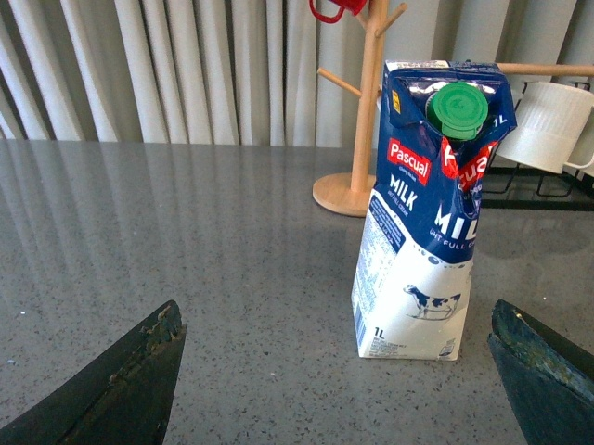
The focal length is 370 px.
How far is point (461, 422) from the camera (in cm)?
23.4
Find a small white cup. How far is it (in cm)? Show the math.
Location: (553, 111)
Edge pixels: (541, 169), (565, 85)
Span in pixels = √((565 - 541)² + (169 - 85)²) = 87 px
Actual span ≈ 9.9 cm
Distance = focal length · actual span / span in pixels = 370 · 9.9 / 87 = 42.1 cm
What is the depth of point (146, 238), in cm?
42.0
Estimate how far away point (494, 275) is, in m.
0.38
